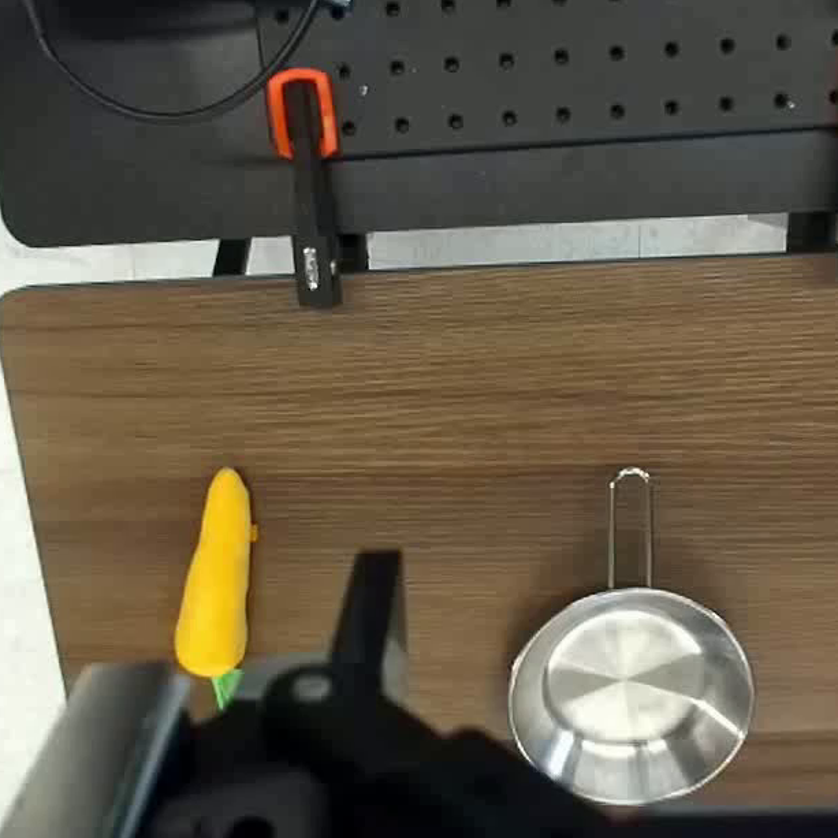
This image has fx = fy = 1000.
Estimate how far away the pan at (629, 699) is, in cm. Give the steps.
Physical size ~ 11.8 cm
Edge pixels: (564, 607), (754, 707)
Size in pixels = sqrt((754 - 564)**2 + (707 - 607)**2) = 215 px
Distance from the camera = focal length * physical size / size in pixels = 1000 * 11.8 / 215 = 54.9 cm
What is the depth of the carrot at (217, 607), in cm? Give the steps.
Physical size ~ 10.6 cm
Edge pixels: (202, 679), (244, 480)
Size in pixels = sqrt((244 - 202)**2 + (679 - 480)**2) = 203 px
Distance from the camera = focal length * physical size / size in pixels = 1000 * 10.6 / 203 = 52.2 cm
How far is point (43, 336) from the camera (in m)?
0.521
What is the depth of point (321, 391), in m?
0.529
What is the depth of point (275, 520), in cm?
55.7
